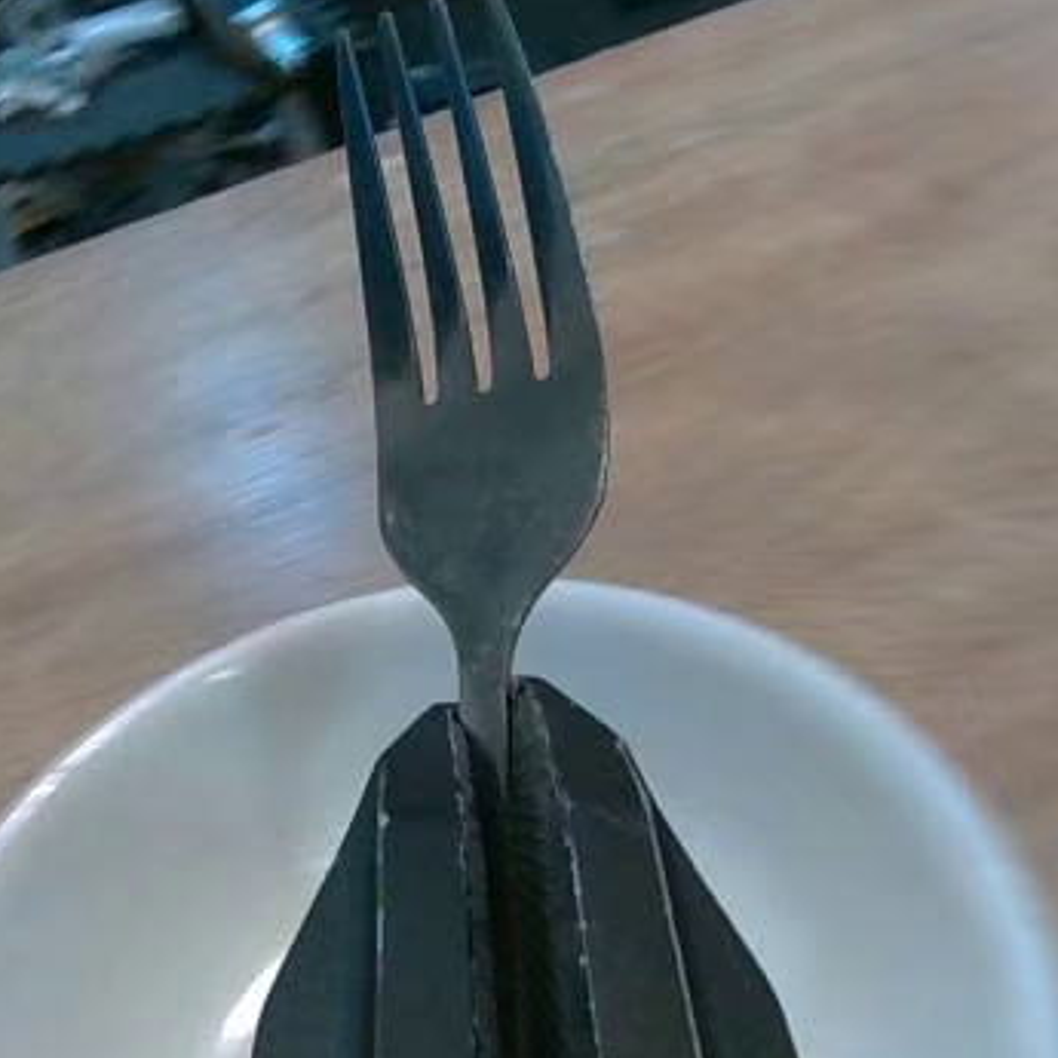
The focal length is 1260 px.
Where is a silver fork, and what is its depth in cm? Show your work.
Location: (492, 470)
Opposite edges: (375, 395), (601, 374)
Span in the image = √((601 − 375)² + (395 − 374)²) = 227 px
Actual span ≈ 2.3 cm
Distance from the camera = focal length × actual span ÷ span in the image = 1260 × 2.3 ÷ 227 = 12.8 cm
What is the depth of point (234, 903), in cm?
20.2
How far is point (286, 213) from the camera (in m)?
0.49
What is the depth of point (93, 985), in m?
0.19
